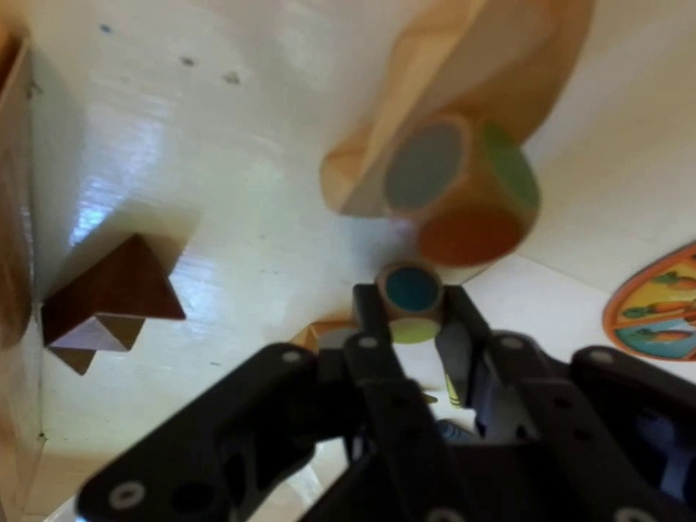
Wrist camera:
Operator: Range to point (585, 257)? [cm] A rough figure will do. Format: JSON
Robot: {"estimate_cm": 17}
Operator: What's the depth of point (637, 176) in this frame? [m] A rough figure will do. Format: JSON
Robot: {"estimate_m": 0.14}
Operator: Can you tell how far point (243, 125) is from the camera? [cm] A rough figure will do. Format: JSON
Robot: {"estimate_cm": 12}
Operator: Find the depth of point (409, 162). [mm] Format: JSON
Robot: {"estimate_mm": 87}
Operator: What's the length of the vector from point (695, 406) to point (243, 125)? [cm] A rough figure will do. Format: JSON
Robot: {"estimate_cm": 11}
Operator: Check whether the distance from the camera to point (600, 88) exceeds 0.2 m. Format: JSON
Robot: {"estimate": false}
